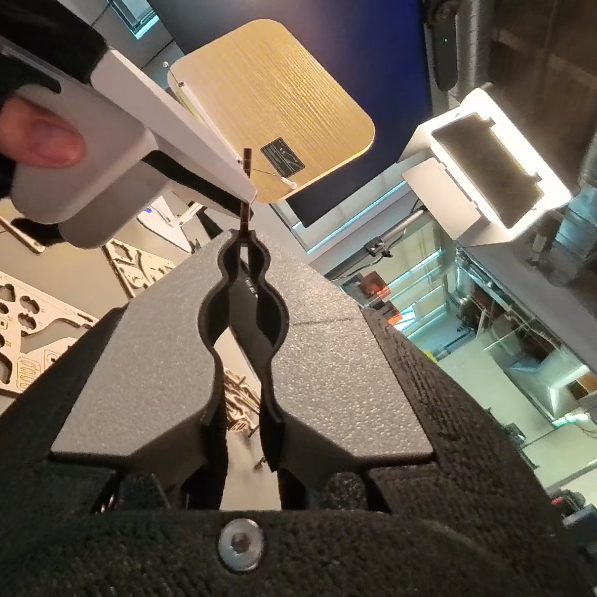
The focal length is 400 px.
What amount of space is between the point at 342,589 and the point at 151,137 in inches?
4.90

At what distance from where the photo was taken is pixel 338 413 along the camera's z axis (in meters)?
0.07

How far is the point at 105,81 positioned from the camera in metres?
0.11

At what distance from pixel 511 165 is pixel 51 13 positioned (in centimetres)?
62.7

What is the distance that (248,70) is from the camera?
65.5cm

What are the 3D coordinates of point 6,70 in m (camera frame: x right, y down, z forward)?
(-0.087, -0.068, 0.103)

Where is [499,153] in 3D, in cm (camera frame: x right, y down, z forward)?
(28.1, -21.1, 59.7)

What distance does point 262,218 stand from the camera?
4.68m

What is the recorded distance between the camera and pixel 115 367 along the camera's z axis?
77 mm

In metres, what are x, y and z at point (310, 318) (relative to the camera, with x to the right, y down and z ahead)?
(0.002, 0.004, 0.095)

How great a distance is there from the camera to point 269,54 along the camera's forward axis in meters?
0.67

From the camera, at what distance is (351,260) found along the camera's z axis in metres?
0.91

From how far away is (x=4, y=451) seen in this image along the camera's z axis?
6.1cm

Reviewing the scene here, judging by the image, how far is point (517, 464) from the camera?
0.232ft
